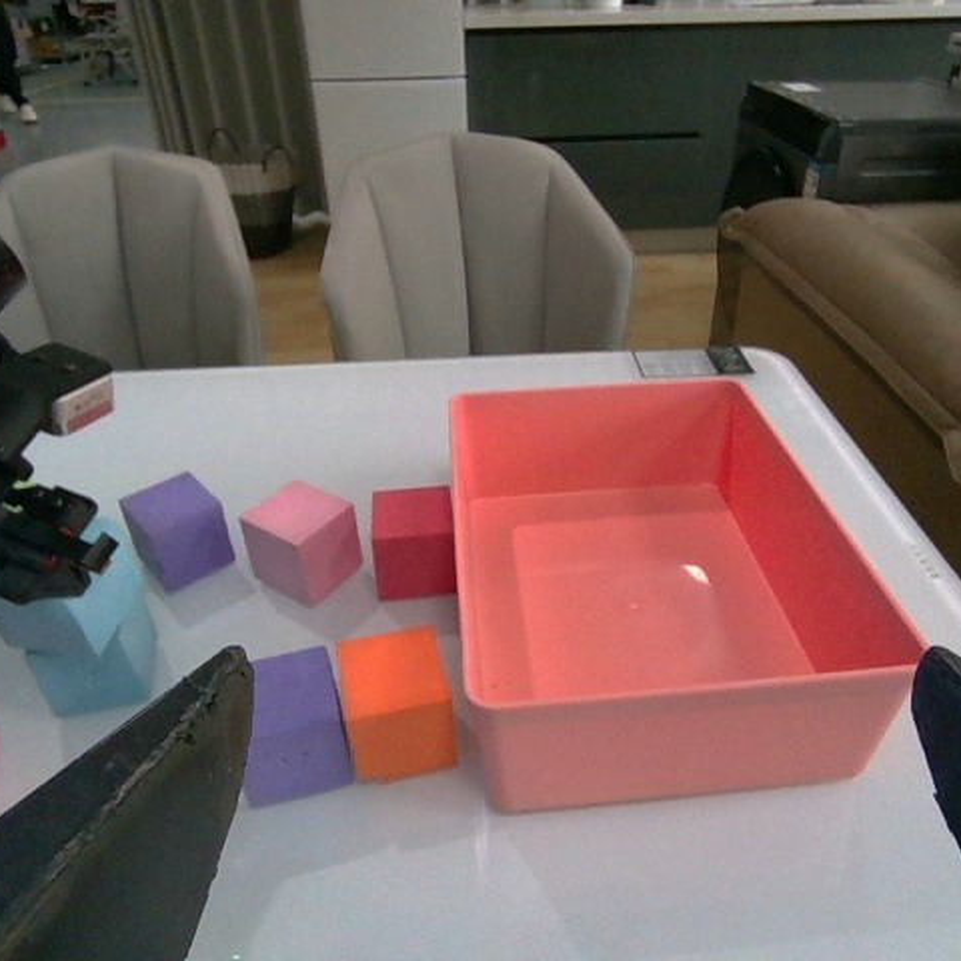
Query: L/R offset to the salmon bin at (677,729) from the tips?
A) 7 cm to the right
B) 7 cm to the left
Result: A
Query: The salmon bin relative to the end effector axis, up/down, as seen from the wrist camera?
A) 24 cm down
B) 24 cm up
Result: A
